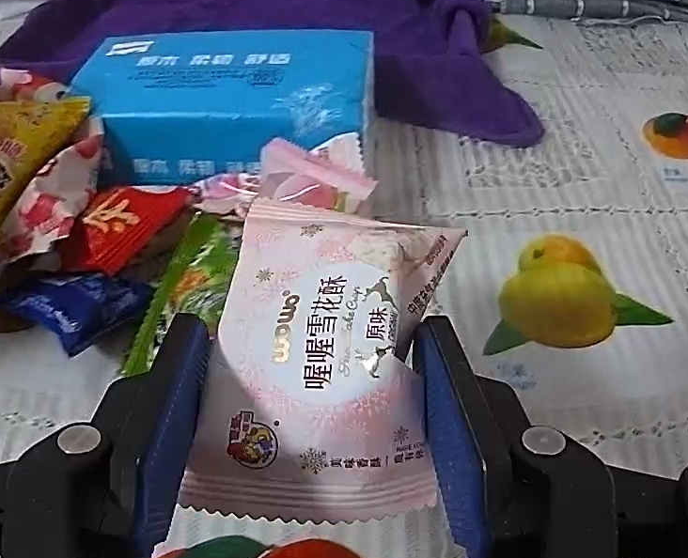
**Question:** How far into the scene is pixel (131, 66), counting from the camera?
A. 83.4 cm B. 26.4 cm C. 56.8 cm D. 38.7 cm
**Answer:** B

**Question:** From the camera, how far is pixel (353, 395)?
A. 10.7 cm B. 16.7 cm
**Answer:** A

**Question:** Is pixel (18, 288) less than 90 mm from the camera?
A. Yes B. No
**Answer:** B

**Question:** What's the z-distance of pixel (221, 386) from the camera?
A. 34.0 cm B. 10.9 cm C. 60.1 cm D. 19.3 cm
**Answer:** B

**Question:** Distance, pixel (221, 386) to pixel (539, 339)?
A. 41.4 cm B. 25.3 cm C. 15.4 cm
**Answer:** C

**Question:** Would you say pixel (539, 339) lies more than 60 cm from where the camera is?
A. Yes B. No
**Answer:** B

